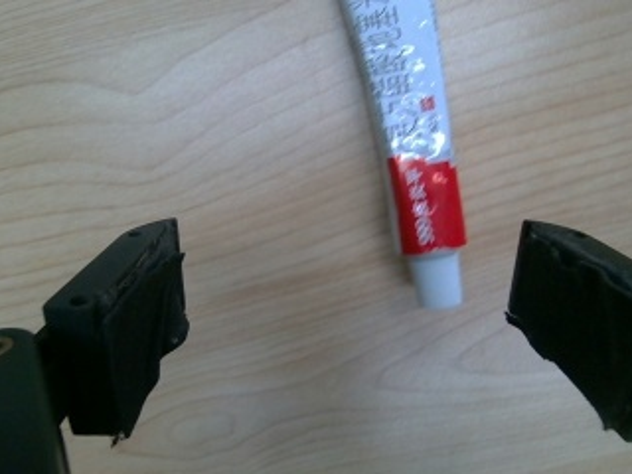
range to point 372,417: 6.0 in
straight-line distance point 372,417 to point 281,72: 4.8 in
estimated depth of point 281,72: 5.4 in
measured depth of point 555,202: 5.6 in
